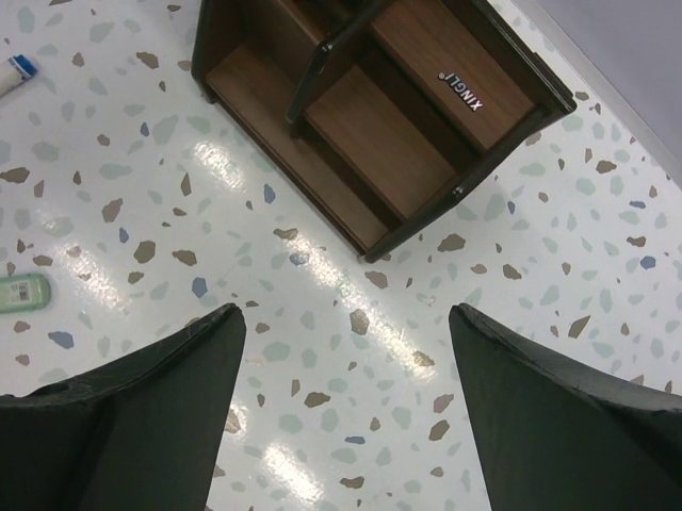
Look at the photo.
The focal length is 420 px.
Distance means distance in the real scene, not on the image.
What distance separates the spot at (460, 120) from the spot at (195, 426)? Answer: Around 19.6 centimeters.
Find the depth of the spot at (196, 137). Answer: Around 33.2 centimeters.
How much further away from here is the spot at (101, 301) than the spot at (195, 426)? Answer: Around 21.5 centimeters.
What is the distance between the spot at (236, 84) and the spot at (196, 137), measured point to point? Answer: Around 6.2 centimeters.
Out of the spot at (460, 120) and the spot at (221, 349), which is closer in? Answer: The spot at (221, 349).
distance from the spot at (490, 34) to the spot at (101, 301)? Answer: Around 31.9 centimeters.
Find the depth of the spot at (490, 34). Answer: Around 21.9 centimeters.
